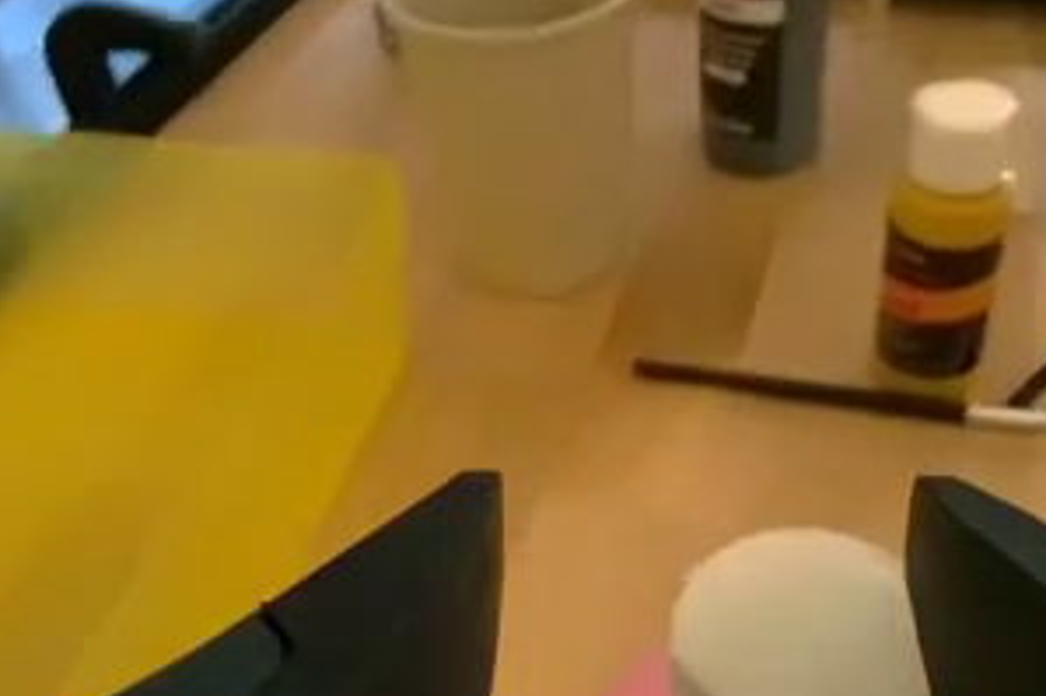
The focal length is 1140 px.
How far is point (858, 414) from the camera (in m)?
0.36
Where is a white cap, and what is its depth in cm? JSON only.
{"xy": [963, 106], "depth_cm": 30.4}
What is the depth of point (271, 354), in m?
0.39
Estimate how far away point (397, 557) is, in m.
0.08
